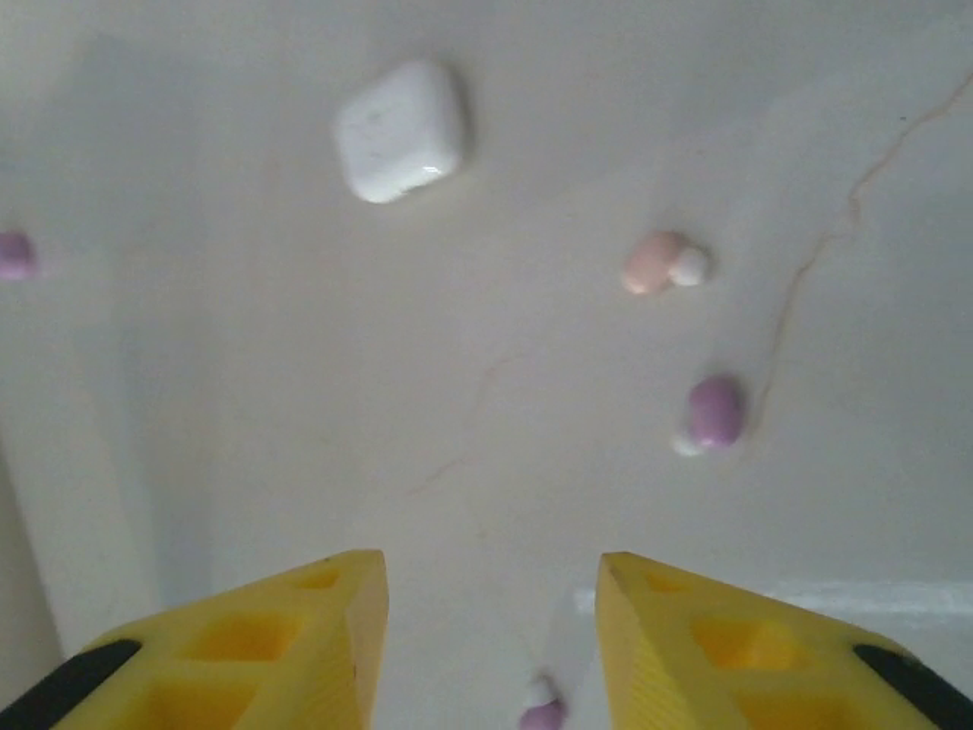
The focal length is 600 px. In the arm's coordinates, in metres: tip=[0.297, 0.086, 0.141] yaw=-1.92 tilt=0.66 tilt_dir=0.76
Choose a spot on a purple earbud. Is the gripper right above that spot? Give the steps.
Purple earbud: at (713, 411)
Where the gripper would land: (705, 414)
Gap right in the image ≈ 0.003 m
Gap up in the image ≈ 0.001 m
Image right, in the arm's axes = (cos(yaw), sin(yaw)) = (cos(-1.92), sin(-1.92)) = (-0.342, -0.940)
Image up, in the arm's axes = (-sin(yaw), cos(yaw)) = (0.940, -0.342)
Move = gap right · image right + gap up · image up = 0.003 · (-0.342, -0.940) + 0.001 · (0.940, -0.342) = (0.000, -0.003) m
Goal = tip + move = (0.297, 0.086) + (0.000, -0.003) = (0.297, 0.083) m
Length of the move = √(0.000² + (-0.003)²) = 0.003 m
Lined up (within 0.02 m)? 0.003 < 0.02, so yes
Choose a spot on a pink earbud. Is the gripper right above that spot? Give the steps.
Pink earbud: at (654, 262)
Where the gripper would land: (705, 414)
Gap right in the image ≈ -0.020 m
Gap up in the image ≈ 0.047 m
Image right, in the arm's axes = (cos(yaw), sin(yaw)) = (cos(-1.92), sin(-1.92)) = (-0.342, -0.940)
Image up, in the arm's axes = (-sin(yaw), cos(yaw)) = (0.940, -0.342)
Move = gap right · image right + gap up · image up = -0.020 · (-0.342, -0.940) + 0.047 · (0.940, -0.342) = (0.051, 0.003) m
Goal = tip + move = (0.297, 0.086) + (0.051, 0.003) = (0.348, 0.089) m
Length of the move = √(0.051² + 0.003²) = 0.051 m
Lined up (within 0.02 m)? 0.051 ≥ 0.02, so no
